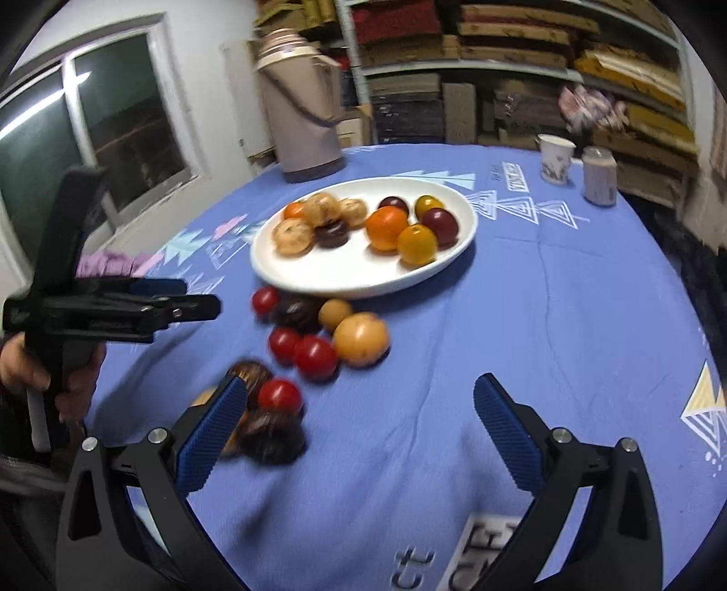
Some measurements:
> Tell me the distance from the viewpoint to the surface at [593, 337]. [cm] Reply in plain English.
The distance between the camera and the surface at [593, 337] comes out to 16.7 cm.
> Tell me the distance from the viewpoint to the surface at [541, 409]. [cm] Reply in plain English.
The distance between the camera and the surface at [541, 409] comes out to 14.2 cm.
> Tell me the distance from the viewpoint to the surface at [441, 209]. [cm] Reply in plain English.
The distance between the camera and the surface at [441, 209] comes out to 26.2 cm.
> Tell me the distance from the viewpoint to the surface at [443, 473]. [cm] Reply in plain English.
The distance between the camera and the surface at [443, 473] comes out to 13.1 cm.
